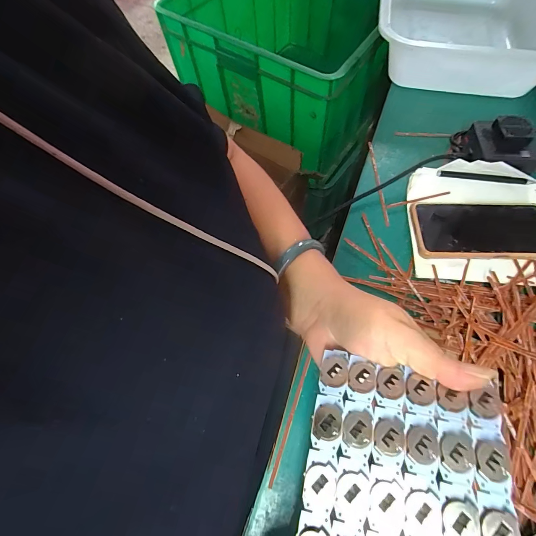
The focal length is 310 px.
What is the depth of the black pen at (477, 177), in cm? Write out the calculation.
Opposite edges: (437, 172), (528, 181)
Real size across the line of sight ~ 12.3 cm
Apparent size = sqrt((528 - 437)**2 + (181 - 172)**2) = 91 px
Distance from the camera = focal length * real size / apparent size = 310 * 12.3 / 91 = 41.9 cm
